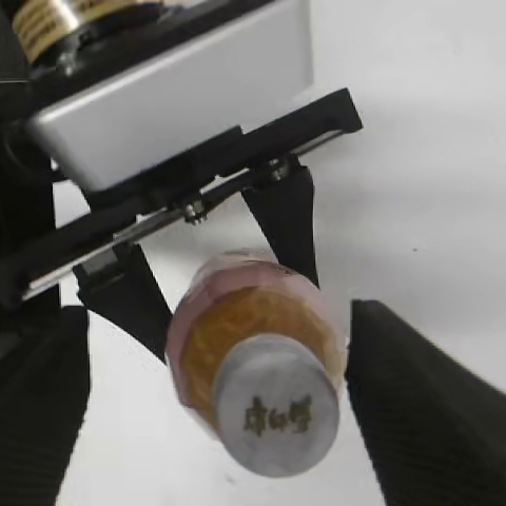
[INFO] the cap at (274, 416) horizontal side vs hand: right
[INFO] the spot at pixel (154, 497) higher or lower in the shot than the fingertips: lower
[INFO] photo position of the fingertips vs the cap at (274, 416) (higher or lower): higher
